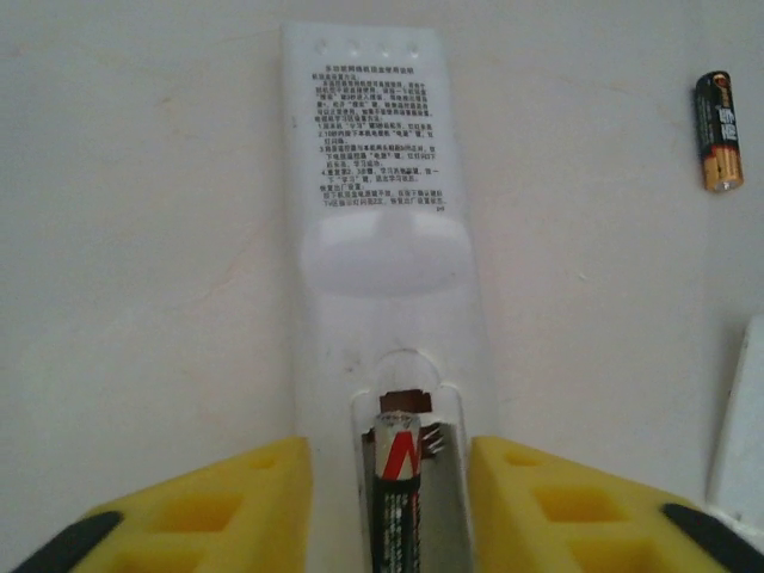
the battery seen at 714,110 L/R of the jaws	Right
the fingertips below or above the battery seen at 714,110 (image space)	Below
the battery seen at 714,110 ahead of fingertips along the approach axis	10.8 cm
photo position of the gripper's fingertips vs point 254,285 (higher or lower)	Lower
